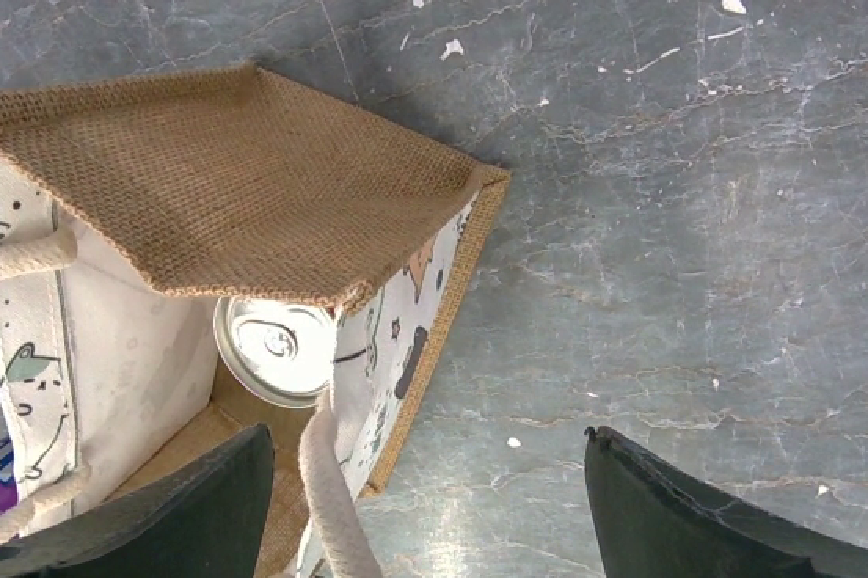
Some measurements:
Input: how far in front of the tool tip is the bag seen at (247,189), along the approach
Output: About 10.8 centimetres along the axis.
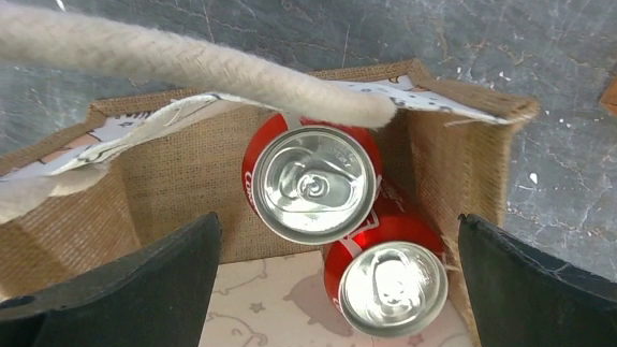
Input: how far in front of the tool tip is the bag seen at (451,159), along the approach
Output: About 4.1 centimetres along the axis.
